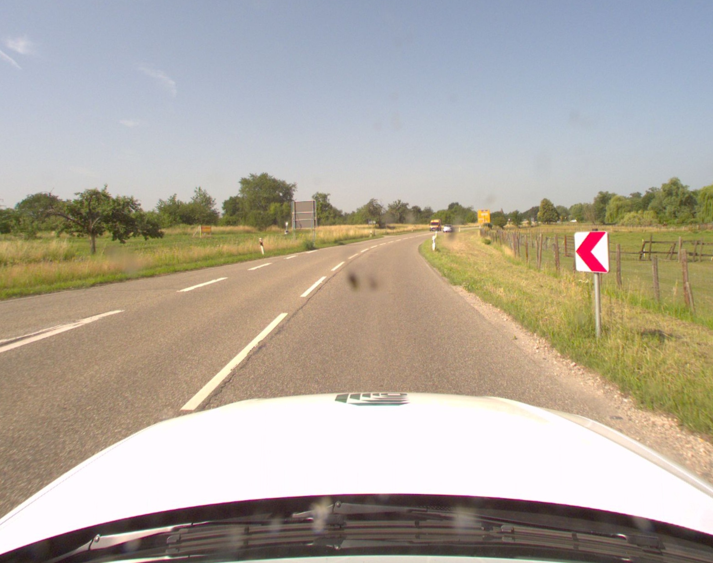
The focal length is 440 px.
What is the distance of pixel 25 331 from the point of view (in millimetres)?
7060

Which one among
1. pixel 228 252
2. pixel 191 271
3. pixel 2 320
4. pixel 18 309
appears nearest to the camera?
pixel 2 320

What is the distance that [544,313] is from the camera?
22.6 ft

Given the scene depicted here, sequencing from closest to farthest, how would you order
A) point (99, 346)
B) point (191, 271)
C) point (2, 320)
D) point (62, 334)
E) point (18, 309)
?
point (99, 346), point (62, 334), point (2, 320), point (18, 309), point (191, 271)

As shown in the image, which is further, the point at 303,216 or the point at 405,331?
the point at 303,216

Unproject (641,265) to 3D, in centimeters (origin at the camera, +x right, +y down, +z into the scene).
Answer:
(1553, -93, 2382)

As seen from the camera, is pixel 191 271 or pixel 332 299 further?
pixel 191 271

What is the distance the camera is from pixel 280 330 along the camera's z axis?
22.2 feet

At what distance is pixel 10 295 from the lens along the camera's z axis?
12.0m

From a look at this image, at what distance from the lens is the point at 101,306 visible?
9.24 m

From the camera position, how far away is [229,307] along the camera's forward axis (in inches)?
345

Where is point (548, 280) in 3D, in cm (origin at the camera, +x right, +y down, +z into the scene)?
(634, -8, 1458)

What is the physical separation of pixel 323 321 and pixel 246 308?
2020mm

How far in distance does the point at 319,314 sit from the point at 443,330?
8.05 feet

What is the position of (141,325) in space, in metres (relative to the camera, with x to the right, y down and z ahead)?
(-3.47, 0.67, 7.32)

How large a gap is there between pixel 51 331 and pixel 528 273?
47.3 feet

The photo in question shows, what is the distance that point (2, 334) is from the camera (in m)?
7.07

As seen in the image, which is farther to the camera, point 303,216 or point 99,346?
point 303,216

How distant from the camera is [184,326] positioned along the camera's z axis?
721 cm

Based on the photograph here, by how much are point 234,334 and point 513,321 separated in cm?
428

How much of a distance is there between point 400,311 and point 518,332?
7.29 ft

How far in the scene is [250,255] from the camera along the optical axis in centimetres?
2370

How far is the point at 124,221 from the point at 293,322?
2837 cm
